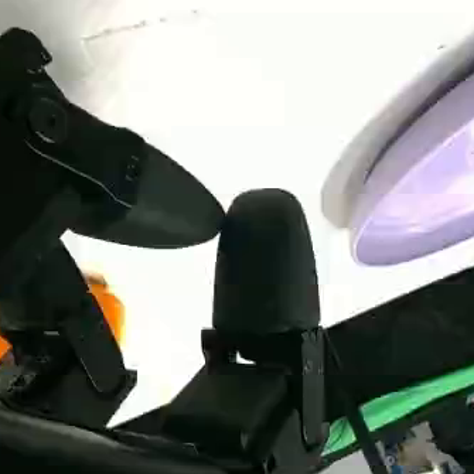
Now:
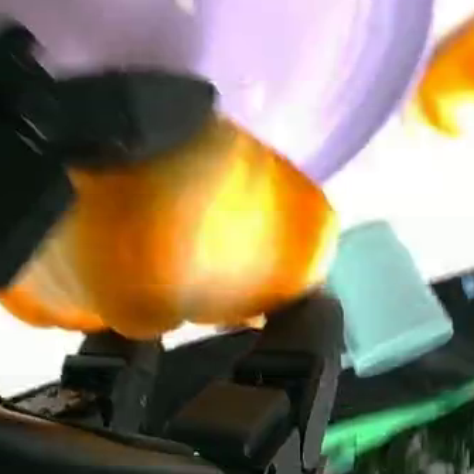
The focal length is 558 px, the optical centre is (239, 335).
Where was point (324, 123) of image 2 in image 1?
out of view
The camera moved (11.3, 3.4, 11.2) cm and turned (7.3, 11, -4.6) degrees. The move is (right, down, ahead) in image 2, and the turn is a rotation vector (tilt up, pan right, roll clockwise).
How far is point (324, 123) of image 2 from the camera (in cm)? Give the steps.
Match in image 1: out of view, so can't triangulate
Depth ≈ 25.5 cm
